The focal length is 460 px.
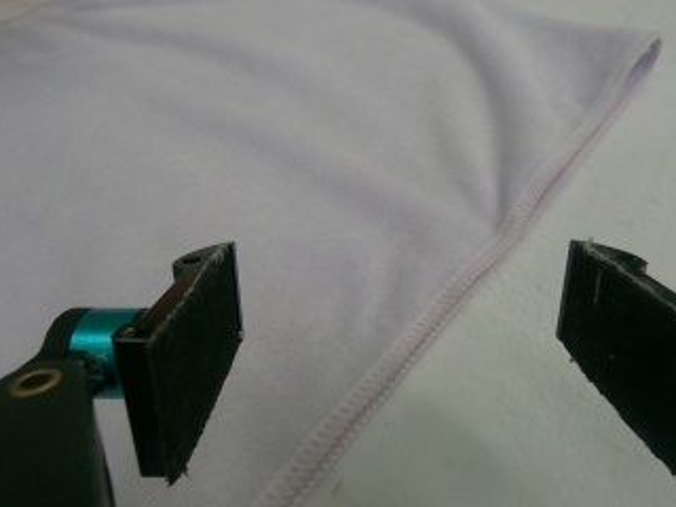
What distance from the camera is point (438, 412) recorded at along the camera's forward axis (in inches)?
5.46

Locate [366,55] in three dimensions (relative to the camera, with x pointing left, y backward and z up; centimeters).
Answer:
(-1.8, -28.1, 12.1)

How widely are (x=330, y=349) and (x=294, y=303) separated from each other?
0.077ft

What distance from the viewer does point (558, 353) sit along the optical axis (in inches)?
5.84

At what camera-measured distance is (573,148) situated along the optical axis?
21.4cm

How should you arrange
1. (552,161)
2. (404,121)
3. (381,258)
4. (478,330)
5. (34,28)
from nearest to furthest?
1. (478,330)
2. (381,258)
3. (552,161)
4. (404,121)
5. (34,28)

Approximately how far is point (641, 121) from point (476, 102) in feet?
0.269

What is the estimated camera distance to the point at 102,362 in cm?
7.4

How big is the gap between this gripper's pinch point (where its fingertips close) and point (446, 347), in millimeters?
53

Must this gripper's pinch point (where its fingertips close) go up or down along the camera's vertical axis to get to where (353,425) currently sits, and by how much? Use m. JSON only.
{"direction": "down", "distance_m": 0.045}

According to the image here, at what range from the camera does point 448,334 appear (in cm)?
15.6

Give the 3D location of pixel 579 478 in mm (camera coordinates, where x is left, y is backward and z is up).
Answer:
(-67, -124, -62)

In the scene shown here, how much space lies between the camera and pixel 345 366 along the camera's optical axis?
5.92 inches

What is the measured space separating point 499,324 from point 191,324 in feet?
0.366

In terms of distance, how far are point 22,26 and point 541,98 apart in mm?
361

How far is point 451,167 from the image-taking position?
210 millimetres

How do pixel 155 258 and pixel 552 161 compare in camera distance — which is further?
pixel 552 161

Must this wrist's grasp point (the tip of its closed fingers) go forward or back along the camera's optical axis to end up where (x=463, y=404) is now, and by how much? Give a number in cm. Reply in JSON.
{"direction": "forward", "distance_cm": 2.8}

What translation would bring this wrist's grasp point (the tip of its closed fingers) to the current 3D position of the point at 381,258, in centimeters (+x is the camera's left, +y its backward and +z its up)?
(-0.5, -6.6, 0.4)

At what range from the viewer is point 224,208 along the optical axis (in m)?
0.201

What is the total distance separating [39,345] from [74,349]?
108mm

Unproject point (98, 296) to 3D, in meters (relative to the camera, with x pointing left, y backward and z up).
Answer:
(0.090, -0.175, -0.016)

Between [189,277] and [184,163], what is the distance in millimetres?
150

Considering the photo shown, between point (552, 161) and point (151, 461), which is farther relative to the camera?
point (552, 161)

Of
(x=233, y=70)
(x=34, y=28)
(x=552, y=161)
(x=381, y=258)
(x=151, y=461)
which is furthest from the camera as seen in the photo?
(x=34, y=28)

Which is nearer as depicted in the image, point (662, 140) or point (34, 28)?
point (662, 140)

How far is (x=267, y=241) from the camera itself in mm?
187
